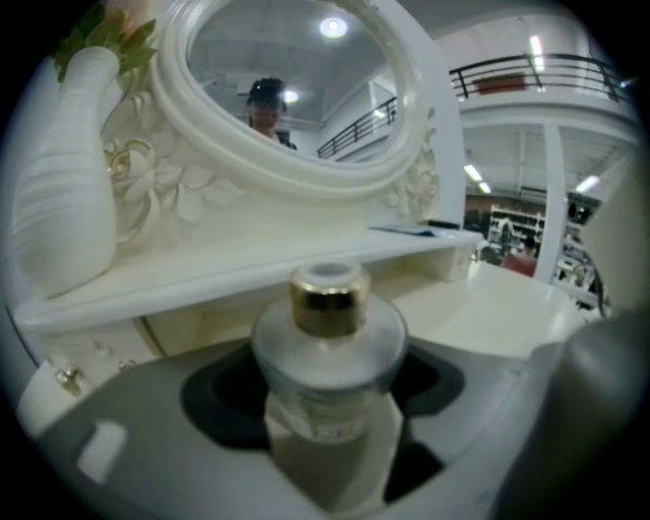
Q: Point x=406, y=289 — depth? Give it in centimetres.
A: 22.9 centimetres.
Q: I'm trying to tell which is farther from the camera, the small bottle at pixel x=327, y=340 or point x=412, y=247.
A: Point x=412, y=247.
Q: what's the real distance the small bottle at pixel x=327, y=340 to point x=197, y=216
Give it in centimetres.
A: 17.9 centimetres.
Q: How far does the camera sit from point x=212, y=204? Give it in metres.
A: 0.142 metres.
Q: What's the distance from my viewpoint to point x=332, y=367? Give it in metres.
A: 0.069 metres.
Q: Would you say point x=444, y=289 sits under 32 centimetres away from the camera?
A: Yes.
